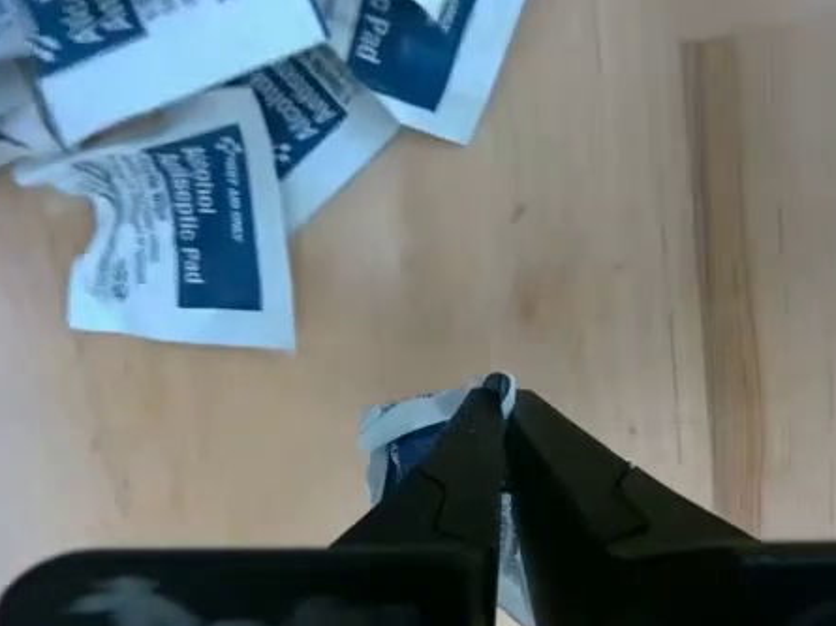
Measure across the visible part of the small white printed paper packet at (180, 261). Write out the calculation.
Real span ~ 4.1 cm
Edge pixels: (136, 138), (210, 343)
Span in the image = sqrt((210 - 136)**2 + (343 - 138)**2) = 218 px
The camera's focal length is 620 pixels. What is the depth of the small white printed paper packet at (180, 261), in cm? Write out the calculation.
Distance = focal length * real span / span in the image = 620 * 4.1 / 218 = 11.7 cm
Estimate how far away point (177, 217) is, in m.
0.121
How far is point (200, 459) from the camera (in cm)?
13.7
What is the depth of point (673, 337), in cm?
12.5
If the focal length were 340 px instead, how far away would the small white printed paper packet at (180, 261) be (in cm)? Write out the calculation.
Distance = focal length * real span / span in the image = 340 * 4.1 / 218 = 6.4 cm
